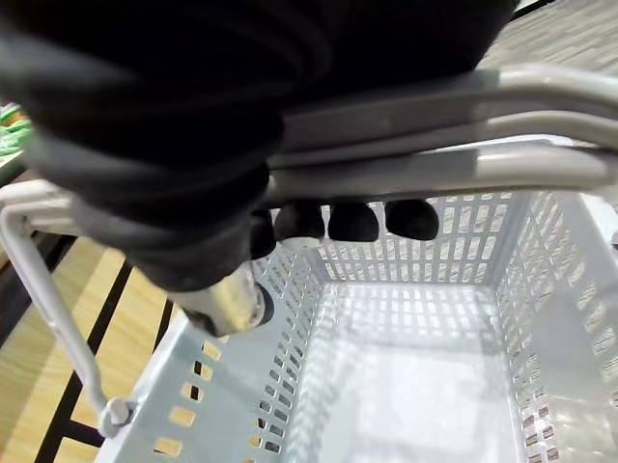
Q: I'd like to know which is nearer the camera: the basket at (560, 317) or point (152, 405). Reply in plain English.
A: Point (152, 405).
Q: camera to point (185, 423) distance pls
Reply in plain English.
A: It's about 18.5 cm away.
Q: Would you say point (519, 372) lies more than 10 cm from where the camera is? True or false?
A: True
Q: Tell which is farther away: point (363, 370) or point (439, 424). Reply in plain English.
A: That's point (363, 370).
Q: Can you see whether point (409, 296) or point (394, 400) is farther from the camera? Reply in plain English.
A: point (409, 296)
